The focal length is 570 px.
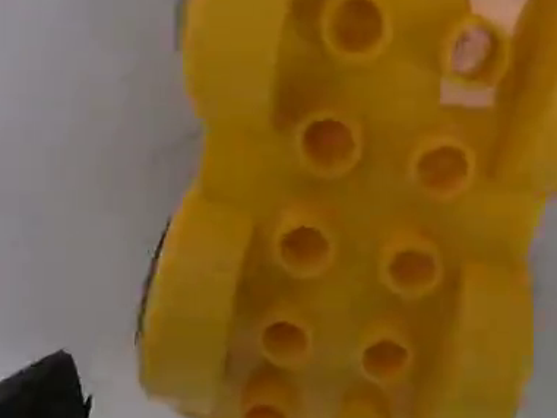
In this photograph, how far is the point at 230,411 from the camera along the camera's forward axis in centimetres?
9.2

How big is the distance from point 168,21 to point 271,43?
0.039m

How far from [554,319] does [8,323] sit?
11.1 centimetres

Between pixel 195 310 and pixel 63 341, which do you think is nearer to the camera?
pixel 195 310

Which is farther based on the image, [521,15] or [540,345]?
[540,345]

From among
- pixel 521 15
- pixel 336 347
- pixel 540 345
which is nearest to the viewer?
pixel 521 15

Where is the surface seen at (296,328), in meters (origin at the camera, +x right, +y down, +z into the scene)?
(0.003, 0.018, 0.088)

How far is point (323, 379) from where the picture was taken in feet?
0.296

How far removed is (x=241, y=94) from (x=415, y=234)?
3.2 centimetres

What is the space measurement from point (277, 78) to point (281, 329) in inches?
1.54

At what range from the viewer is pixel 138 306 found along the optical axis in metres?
0.120

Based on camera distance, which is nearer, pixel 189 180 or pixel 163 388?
pixel 163 388

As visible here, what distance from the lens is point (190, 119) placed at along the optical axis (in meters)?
0.103

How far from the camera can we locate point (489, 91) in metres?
0.071

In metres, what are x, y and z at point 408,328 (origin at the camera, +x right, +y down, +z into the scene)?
(0.020, 0.018, 0.087)

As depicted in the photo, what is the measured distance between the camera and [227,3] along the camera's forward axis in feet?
0.206

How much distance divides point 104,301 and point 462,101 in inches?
3.23

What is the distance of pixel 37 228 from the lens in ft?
0.379

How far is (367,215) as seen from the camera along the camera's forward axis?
0.081 metres

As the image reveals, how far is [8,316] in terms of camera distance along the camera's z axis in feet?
0.408

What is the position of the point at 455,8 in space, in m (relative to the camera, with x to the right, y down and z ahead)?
(0.022, -0.025, 0.068)

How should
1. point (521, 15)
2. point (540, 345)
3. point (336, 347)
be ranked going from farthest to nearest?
point (540, 345) > point (336, 347) > point (521, 15)

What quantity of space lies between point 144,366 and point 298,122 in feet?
0.132
